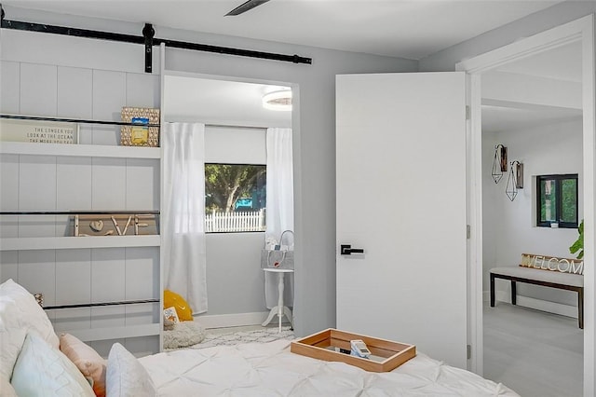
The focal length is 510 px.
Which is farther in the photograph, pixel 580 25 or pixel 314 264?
pixel 314 264

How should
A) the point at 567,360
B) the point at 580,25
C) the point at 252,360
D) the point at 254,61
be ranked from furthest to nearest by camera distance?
the point at 567,360 > the point at 254,61 > the point at 580,25 > the point at 252,360

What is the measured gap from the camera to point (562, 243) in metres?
6.87

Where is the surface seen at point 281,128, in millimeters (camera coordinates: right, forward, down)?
(-203, 6375, -878)

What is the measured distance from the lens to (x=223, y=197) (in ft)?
20.5

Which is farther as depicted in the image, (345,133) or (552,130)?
(552,130)

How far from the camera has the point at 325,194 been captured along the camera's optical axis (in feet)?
12.9

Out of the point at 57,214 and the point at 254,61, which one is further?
the point at 254,61

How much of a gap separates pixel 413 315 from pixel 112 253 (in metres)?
2.16

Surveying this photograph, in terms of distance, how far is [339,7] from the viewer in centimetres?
312

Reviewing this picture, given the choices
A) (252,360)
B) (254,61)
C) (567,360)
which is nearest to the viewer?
(252,360)

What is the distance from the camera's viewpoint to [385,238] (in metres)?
3.78

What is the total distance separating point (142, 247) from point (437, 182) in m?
2.12

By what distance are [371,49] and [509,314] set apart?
4395 mm

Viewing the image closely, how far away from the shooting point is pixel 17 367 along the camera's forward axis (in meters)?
1.47

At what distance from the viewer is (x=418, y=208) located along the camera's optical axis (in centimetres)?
376

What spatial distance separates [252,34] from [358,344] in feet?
7.42

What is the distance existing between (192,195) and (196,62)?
260 cm

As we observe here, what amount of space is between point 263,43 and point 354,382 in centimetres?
259

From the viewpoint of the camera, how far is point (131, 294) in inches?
131

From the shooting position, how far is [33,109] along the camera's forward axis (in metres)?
3.11

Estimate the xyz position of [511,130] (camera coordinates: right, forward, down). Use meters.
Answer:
(3.19, 7.62, -1.02)

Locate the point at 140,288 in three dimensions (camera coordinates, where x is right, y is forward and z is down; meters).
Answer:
(-1.04, 3.35, 0.59)
